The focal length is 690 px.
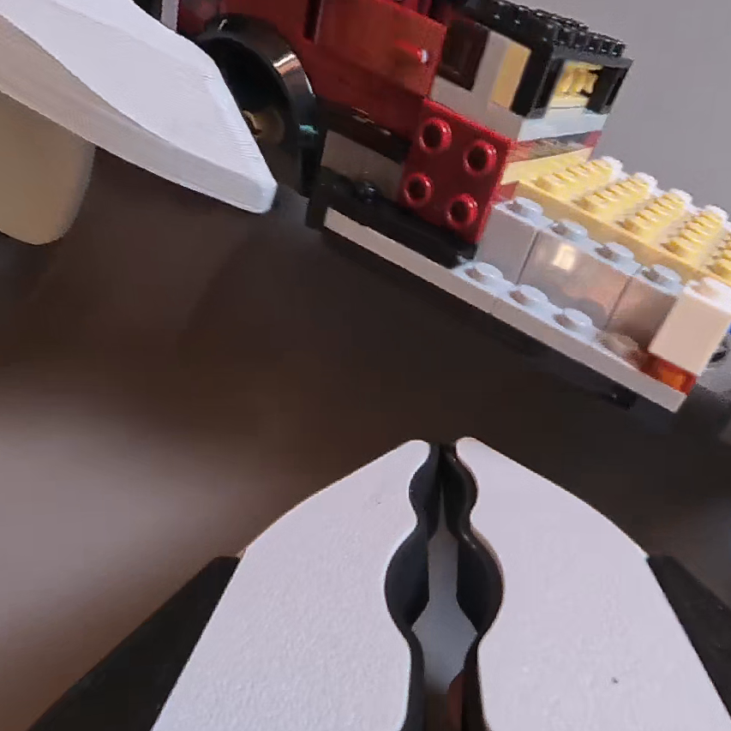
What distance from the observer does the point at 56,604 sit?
185 millimetres

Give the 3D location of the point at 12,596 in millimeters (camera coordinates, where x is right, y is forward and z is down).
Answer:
(-94, 191, 65)

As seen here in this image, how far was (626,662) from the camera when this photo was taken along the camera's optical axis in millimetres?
71

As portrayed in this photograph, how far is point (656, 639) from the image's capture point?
2.92 inches

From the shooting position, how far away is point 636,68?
0.195 m

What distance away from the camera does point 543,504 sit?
4.00 inches

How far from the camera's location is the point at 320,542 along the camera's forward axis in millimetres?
97

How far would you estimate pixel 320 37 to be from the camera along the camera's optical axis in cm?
12.2

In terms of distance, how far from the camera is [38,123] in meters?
0.142

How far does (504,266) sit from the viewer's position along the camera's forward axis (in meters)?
0.115
